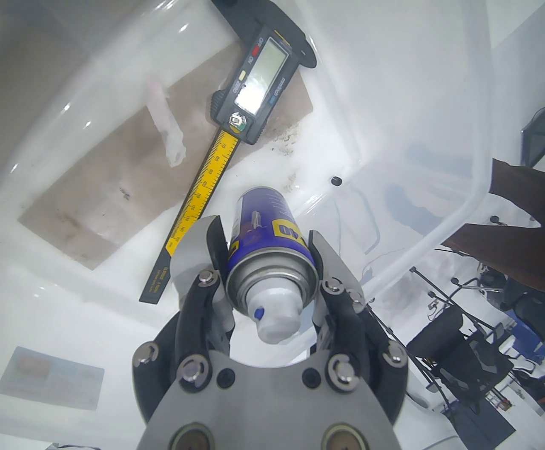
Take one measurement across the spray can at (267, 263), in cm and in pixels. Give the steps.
Actual span ≈ 4.3 cm
Edge pixels: (226, 284), (306, 245)
Span in pixels = √((306 − 226)² + (284 − 245)²) = 89 px
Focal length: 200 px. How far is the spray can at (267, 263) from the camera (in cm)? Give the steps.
Depth = focal length × actual span / span in pixels = 200 × 4.3 / 89 = 9.7 cm
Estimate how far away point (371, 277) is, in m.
0.128
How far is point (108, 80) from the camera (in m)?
0.109
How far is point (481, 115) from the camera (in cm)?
8.3
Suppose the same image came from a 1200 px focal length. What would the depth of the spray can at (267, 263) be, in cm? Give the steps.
Depth = focal length × actual span / span in pixels = 1200 × 4.3 / 89 = 58.0 cm
